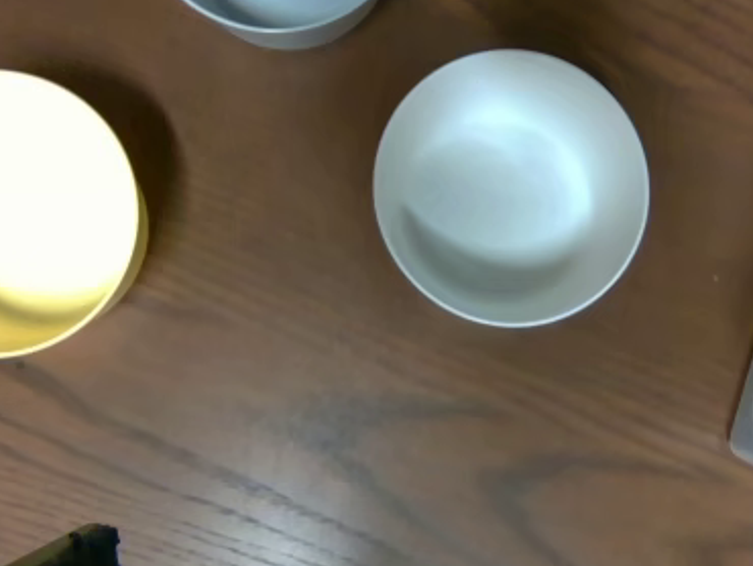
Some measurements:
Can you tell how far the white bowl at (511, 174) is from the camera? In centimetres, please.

Approx. 32.7 centimetres.

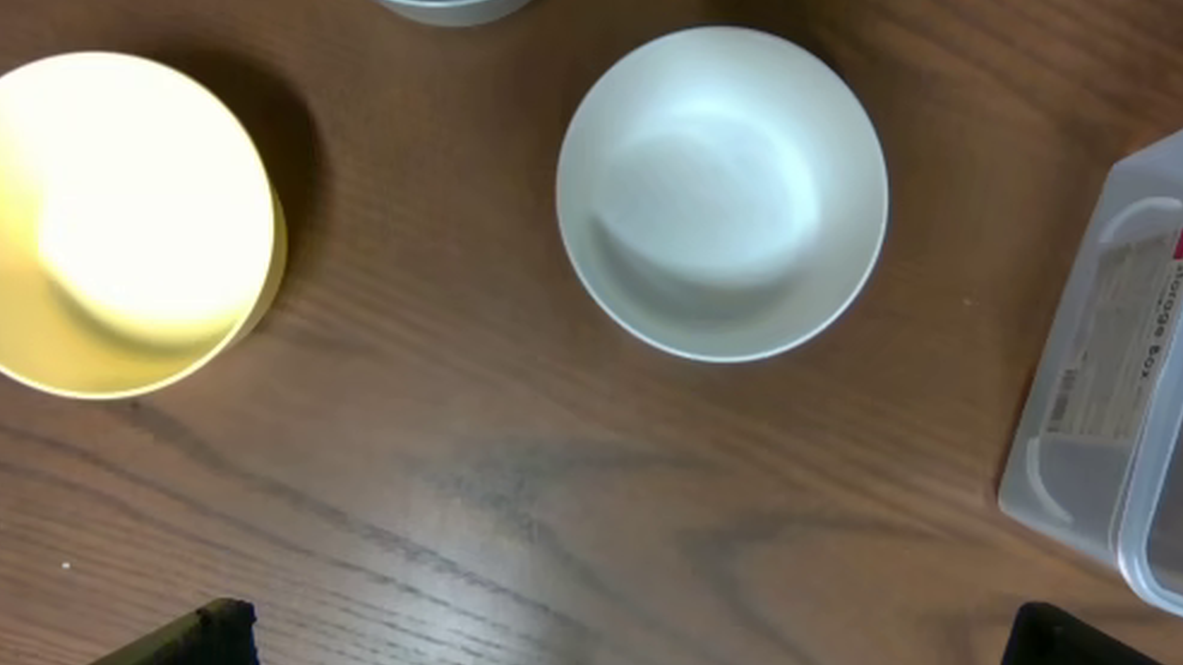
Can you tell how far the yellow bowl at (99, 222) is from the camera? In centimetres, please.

Approx. 30.6 centimetres.

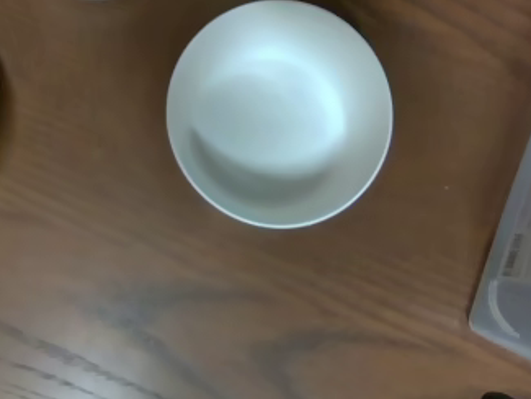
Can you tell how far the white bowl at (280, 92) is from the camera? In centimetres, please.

Approx. 32.1 centimetres.

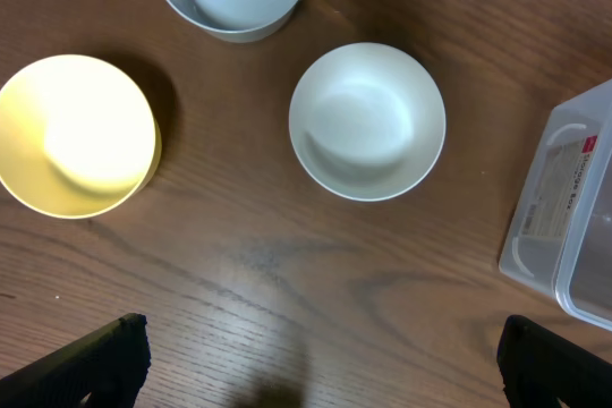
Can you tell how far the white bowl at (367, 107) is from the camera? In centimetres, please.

Approx. 32.1 centimetres.

